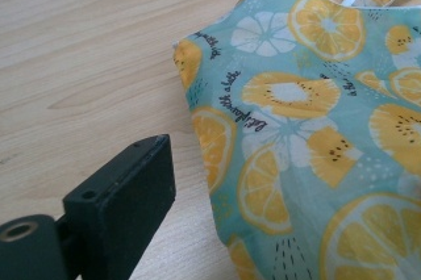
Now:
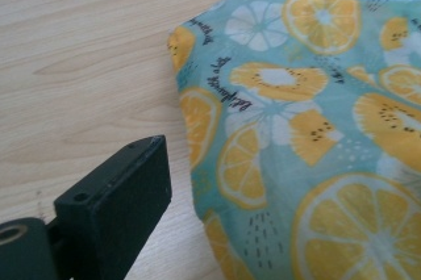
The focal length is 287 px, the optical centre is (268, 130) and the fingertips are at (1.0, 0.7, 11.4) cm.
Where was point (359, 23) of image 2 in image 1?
[364, 30]
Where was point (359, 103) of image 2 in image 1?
[375, 116]
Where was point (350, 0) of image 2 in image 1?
[352, 10]
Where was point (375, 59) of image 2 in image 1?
[384, 63]
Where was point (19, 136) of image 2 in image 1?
[37, 171]
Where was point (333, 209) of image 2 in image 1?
[359, 232]
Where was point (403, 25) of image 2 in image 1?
[405, 32]
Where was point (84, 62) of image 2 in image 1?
[96, 94]
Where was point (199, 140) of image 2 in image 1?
[215, 161]
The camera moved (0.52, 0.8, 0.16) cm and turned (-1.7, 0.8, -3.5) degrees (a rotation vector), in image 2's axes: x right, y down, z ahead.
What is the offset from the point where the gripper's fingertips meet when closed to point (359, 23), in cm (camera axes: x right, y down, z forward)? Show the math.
Same point in image 1: (364, 30)
Lens distortion: too large to triangulate
Depth: about 18.6 cm
Right of the camera = (x - centre x) * depth / focal length = (359 - 268) * 18.6 / 287 = 5.9 cm
Down from the camera = (y - centre y) * depth / focal length = (23 - 130) * 18.6 / 287 = -6.9 cm
Offset = (right, down, depth) - fingertips = (5.9, -6.9, 18.6) - (1.0, 0.7, 11.4) = (4.9, -7.6, 7.2) cm
Is that point where the fingertips would close? no
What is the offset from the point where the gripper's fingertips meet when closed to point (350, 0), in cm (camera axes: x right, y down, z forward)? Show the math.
Same point in image 1: (352, 10)
Lens distortion: small
With the camera's turn undone = (352, 10) rotated by (1.7, -0.8, 3.5) degrees = (356, 6)
Parallax in x = 356 - 350 = 6 px, too small to triangulate
Depth: about 18.6 cm
Right of the camera = (x - centre x) * depth / focal length = (350 - 268) * 18.6 / 287 = 5.3 cm
Down from the camera = (y - centre y) * depth / focal length = (0 - 130) * 18.6 / 287 = -8.4 cm
Offset = (right, down, depth) - fingertips = (5.3, -8.4, 18.6) - (1.0, 0.7, 11.4) = (4.3, -9.1, 7.2) cm
Is that point where the fingertips would close? no
